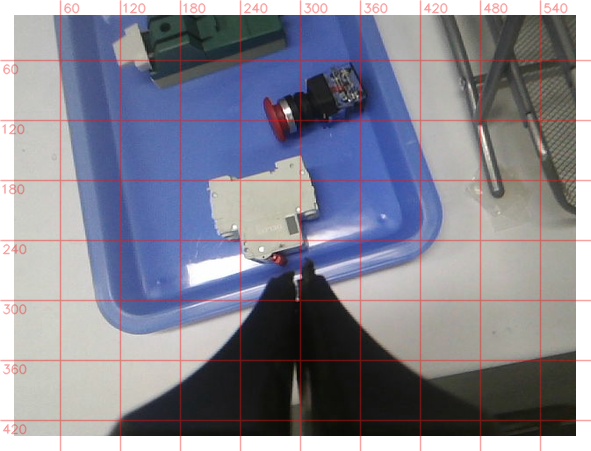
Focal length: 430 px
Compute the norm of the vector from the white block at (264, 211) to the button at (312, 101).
roughly 9 cm
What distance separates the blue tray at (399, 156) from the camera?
That's 33 cm.
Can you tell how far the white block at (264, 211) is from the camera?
Close to 32 cm.
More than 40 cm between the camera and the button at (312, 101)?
No.
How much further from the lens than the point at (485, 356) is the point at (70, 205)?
6 cm more distance.
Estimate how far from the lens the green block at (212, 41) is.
Somewhere near 35 cm.
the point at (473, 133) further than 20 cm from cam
Yes.
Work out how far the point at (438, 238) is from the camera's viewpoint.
It's roughly 33 cm from the lens.
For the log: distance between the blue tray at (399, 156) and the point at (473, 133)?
~7 cm
